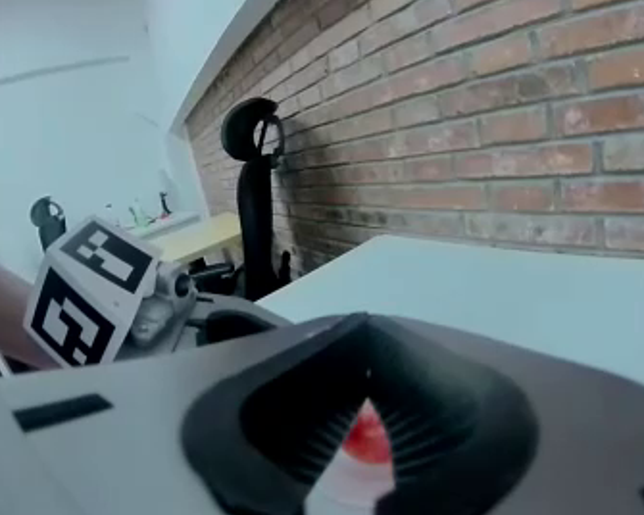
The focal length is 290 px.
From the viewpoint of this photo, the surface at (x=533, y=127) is 31.8 centimetres away.
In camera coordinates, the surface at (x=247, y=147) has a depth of 69.0 centimetres.
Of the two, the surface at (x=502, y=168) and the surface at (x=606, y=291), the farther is the surface at (x=502, y=168).
